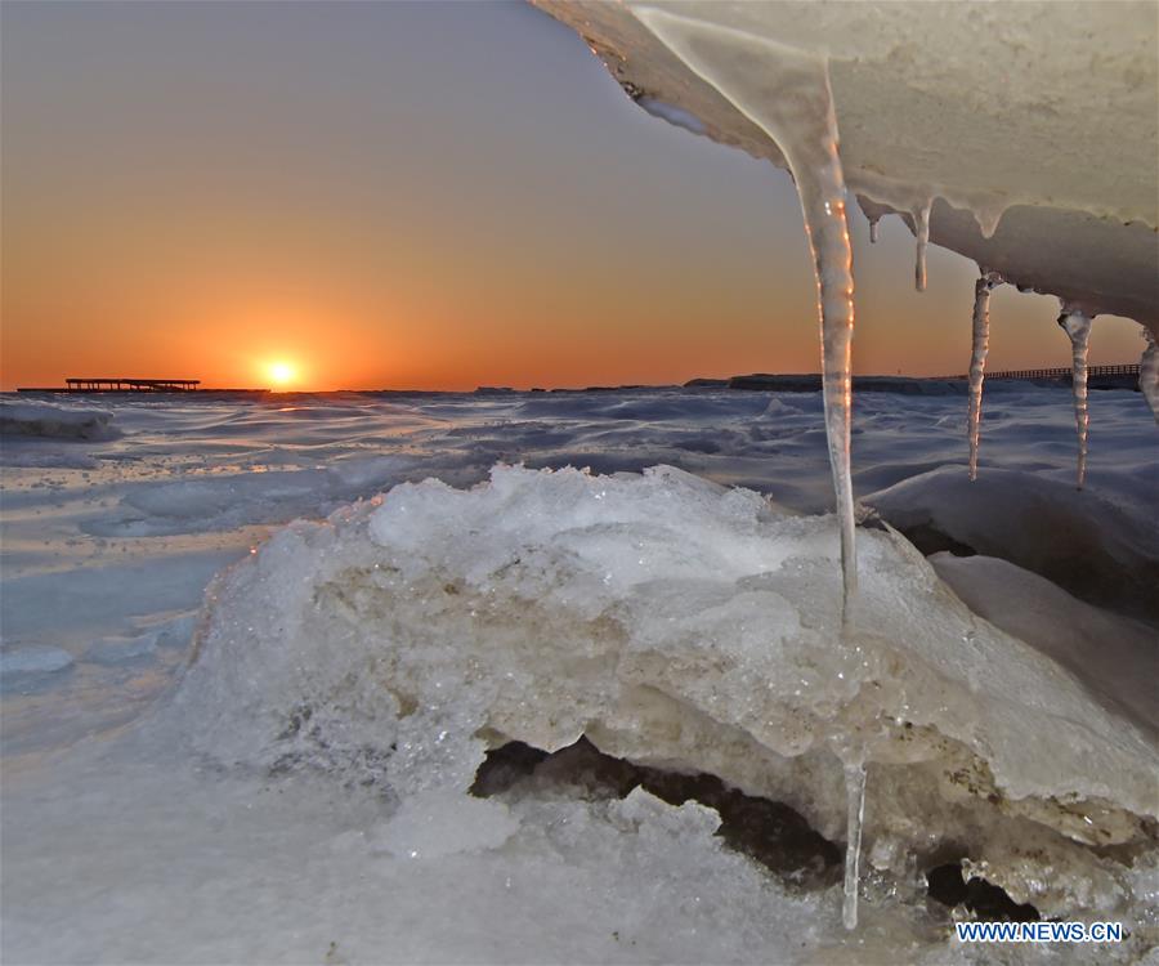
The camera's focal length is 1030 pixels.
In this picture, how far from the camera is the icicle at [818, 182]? 52.9 cm
